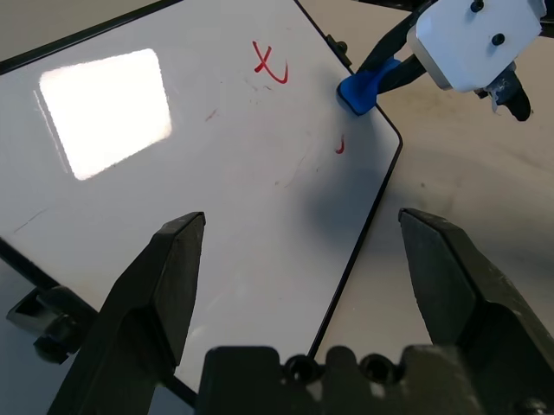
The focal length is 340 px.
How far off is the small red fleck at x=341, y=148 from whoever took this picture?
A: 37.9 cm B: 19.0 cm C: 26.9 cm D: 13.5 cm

C

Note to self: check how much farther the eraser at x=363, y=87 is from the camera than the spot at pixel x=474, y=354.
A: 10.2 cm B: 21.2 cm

B

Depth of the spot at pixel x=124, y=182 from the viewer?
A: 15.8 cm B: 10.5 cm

A

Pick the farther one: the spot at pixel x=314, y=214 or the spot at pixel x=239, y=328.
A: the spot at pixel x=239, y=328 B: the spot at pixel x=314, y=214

B

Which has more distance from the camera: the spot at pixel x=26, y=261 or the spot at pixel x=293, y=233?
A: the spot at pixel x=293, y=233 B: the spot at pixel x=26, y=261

A

